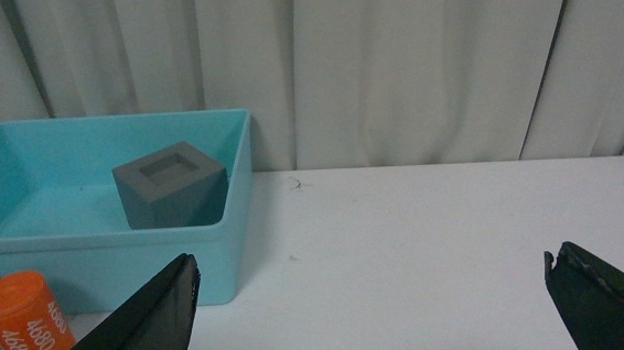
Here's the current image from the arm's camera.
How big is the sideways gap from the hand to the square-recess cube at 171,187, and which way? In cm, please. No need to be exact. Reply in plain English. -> For the fingers to line up with the square-recess cube at 171,187, the hand should shift 16cm to the left.
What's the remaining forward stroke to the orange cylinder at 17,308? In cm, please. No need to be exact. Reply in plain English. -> The approach-axis offset between the TCP and the orange cylinder at 17,308 is 15cm.
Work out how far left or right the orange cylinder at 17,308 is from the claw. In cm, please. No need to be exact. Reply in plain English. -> Measured sideways from the fingers, the position of the orange cylinder at 17,308 is 23cm to the left.
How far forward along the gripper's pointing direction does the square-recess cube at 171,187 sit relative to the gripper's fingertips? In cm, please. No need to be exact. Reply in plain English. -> The approach depth from the fingertips to the square-recess cube at 171,187 is about 29cm.
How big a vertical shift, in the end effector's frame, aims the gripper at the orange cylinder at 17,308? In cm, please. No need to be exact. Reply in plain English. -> The vertical component of the orange cylinder at 17,308's offset from the gripper axis, in the wrist image, is 19cm down.
